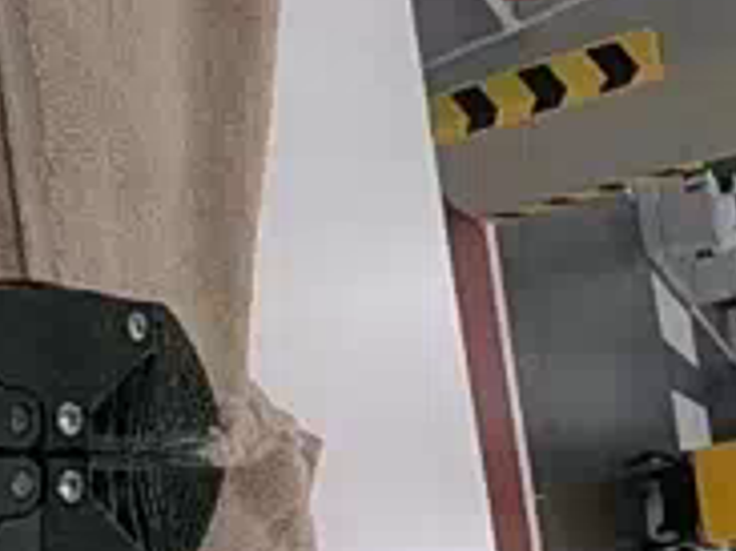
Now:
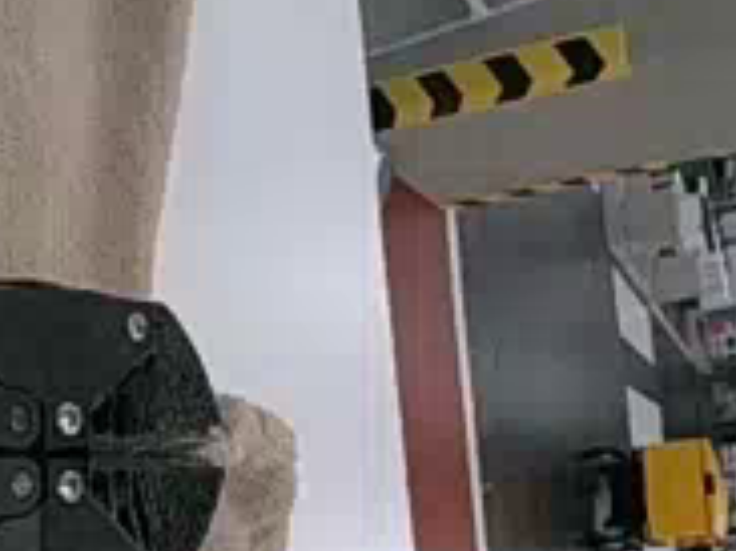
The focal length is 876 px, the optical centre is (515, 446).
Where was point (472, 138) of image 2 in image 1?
[508, 151]
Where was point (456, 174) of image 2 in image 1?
[493, 188]
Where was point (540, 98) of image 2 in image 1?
[575, 105]
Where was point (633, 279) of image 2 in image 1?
[672, 283]
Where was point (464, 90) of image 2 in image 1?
[499, 103]
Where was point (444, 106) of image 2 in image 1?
[479, 121]
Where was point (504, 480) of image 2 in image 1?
[555, 490]
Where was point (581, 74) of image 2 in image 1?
[614, 79]
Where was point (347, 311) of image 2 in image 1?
[421, 319]
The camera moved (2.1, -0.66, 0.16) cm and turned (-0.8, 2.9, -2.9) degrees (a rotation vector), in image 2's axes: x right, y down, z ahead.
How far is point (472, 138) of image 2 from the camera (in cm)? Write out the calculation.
Match in image 1: (508, 151)
Lens distortion: small
Corrected for the turn = (508, 151) rotated by (0.8, -2.9, 2.9) degrees = (479, 136)
Parallax in x = 479 - 472 = 7 px, too small to triangulate
Depth by eye ≈ 251.1 cm
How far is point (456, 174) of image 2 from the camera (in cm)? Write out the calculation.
Match in image 1: (493, 188)
Lens distortion: small
Corrected for the turn = (493, 188) rotated by (0.8, -2.9, 2.9) degrees = (462, 172)
Parallax in x = 462 - 456 = 6 px, too small to triangulate
Depth by eye ≈ 276.3 cm
